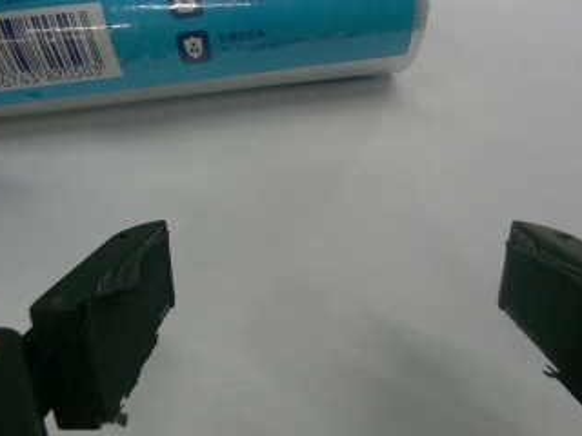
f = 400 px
1. Find the distance between the blue cylinder located at x=170, y=46 and the camera.
Options: 23 centimeters | 15 centimeters
15 centimeters
2. Please determine whether the point at x=0, y=197 is closer to the camera than the point at x=313, y=109.
Options: No | Yes
Yes
3. Tell me the distance from the viewpoint to the point at x=35, y=253.
Options: 14 centimeters | 28 centimeters
14 centimeters
